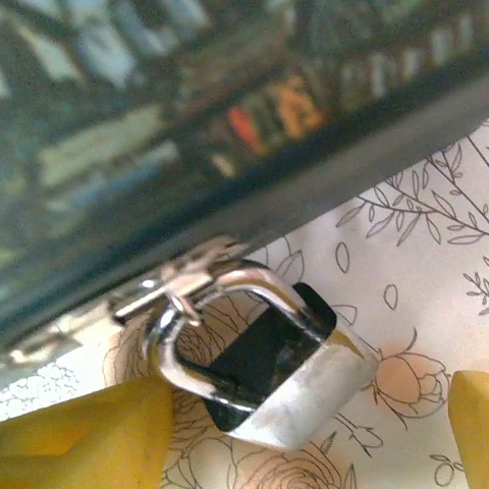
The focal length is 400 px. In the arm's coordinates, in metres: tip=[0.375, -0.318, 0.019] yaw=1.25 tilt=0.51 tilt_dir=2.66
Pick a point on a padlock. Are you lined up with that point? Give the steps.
Padlock: at (283, 377)
Spot straight below the gripper: (310, 390)
Offset right in the picture ≈ -0.007 m
Offset up in the picture ≈ 0.007 m
Picture right, in the arm's axes = (cos(yaw), sin(yaw)) = (cos(1.25), sin(1.25)) = (0.315, 0.949)
Picture up, in the arm's axes = (-sin(yaw), cos(yaw)) = (-0.949, 0.315)
Move = offset right × picture right + offset up × picture up = -0.007 × (0.315, 0.949) + 0.007 × (-0.949, 0.315) = (-0.009, -0.004) m
Goal = tip + move = (0.375, -0.318) + (-0.009, -0.004) = (0.366, -0.322) m
Distance to move = √((-0.009)² + (-0.004)²) = 0.010 m
Lined up (within 0.02 m)? 0.010 < 0.02, so yes
